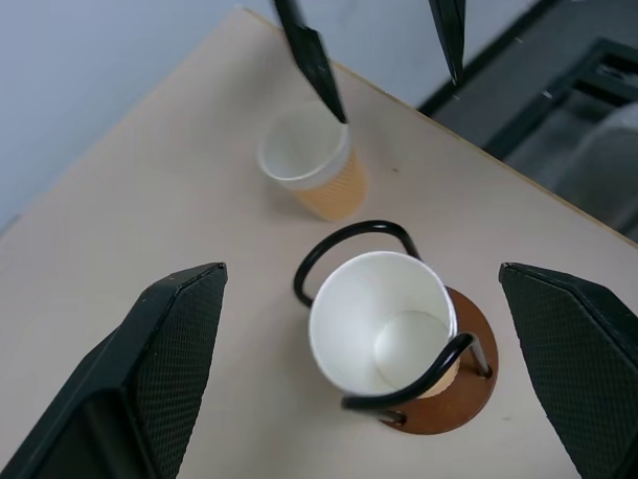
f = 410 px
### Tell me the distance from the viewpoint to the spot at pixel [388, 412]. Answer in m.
0.252 m.

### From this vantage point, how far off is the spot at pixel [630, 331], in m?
0.064 m.

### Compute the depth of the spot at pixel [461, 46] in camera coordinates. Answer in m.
0.204 m.

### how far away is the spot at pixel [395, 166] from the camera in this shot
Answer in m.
0.358 m.

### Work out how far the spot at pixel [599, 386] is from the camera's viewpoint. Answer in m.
0.066 m.

